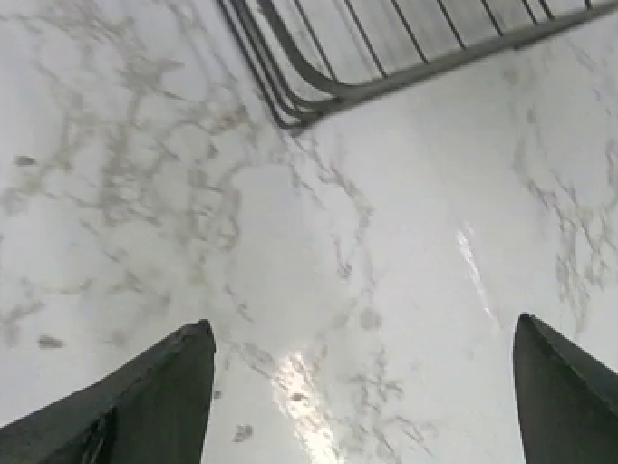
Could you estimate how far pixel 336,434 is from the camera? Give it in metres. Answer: About 0.379 metres.
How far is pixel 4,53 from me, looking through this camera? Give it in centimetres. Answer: Estimated at 36.9 centimetres.
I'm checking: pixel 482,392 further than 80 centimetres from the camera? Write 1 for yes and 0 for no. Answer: 0
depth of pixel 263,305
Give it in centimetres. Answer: About 38.2 centimetres from the camera.
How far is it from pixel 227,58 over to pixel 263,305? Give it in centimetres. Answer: Around 14.0 centimetres, point to point.
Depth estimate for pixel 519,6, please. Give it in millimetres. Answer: It's roughly 479 millimetres from the lens.
